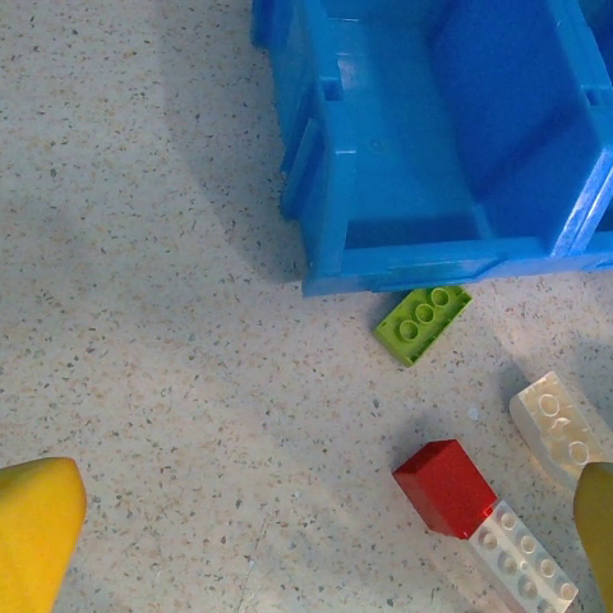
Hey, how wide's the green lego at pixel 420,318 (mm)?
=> 31 millimeters
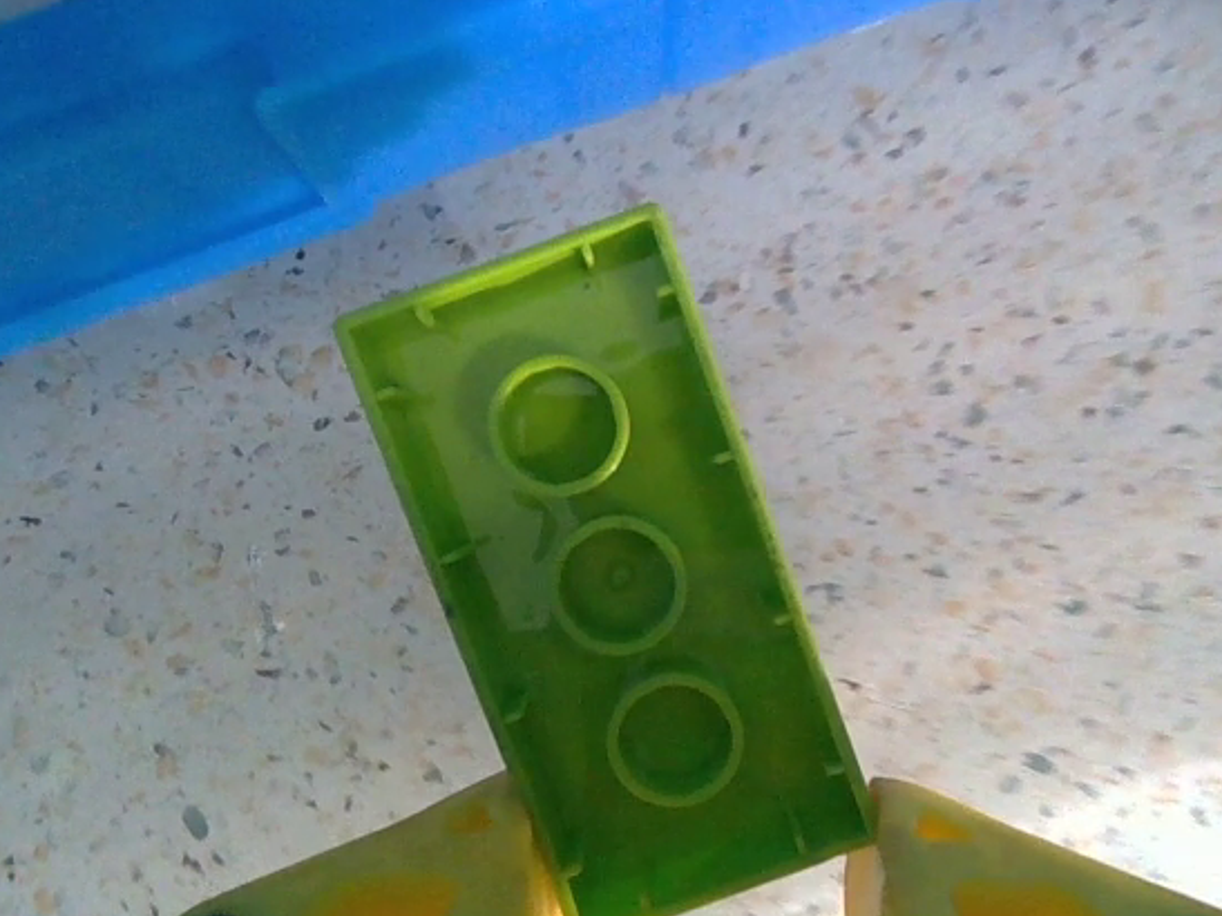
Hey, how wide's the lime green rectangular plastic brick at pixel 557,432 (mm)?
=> 31 millimeters
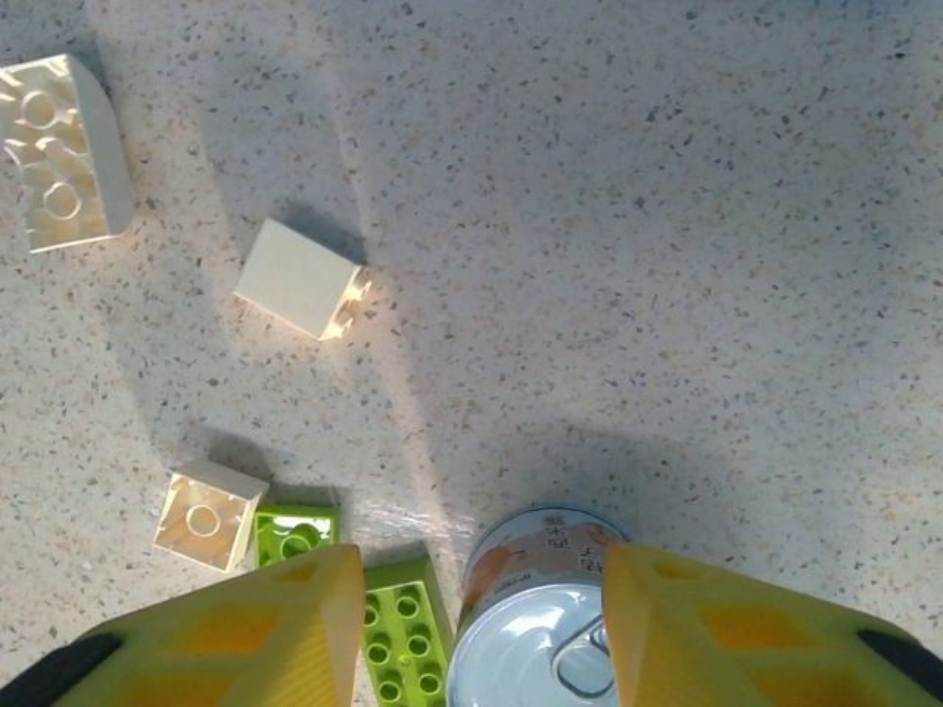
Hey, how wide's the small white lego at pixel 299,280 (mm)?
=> 41 millimeters
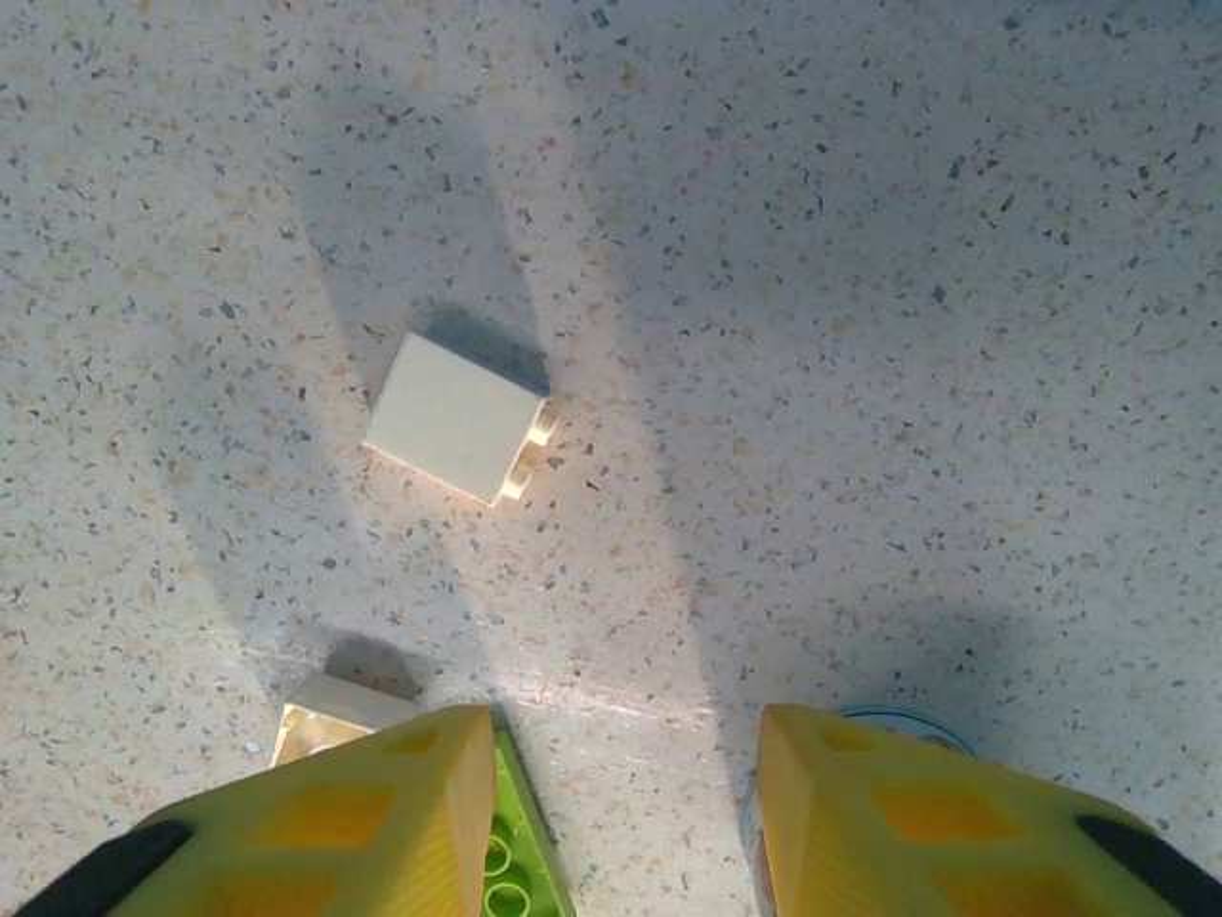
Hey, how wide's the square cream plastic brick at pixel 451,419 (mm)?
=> 38 millimeters
